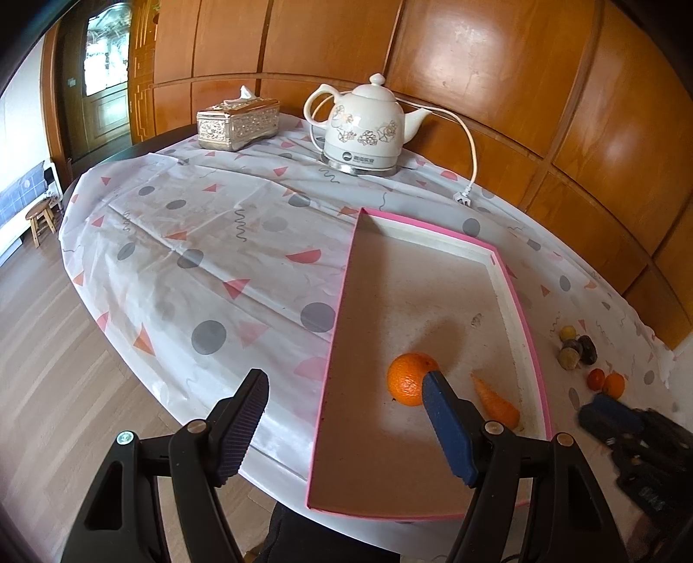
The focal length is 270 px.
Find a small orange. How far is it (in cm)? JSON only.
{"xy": [407, 370], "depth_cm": 16.4}
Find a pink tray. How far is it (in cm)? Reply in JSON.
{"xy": [427, 288], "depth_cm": 26.7}
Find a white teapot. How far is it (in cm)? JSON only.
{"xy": [367, 127], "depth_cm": 37.4}
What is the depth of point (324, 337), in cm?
21.0
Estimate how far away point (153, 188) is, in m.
0.33
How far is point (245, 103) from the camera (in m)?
0.42
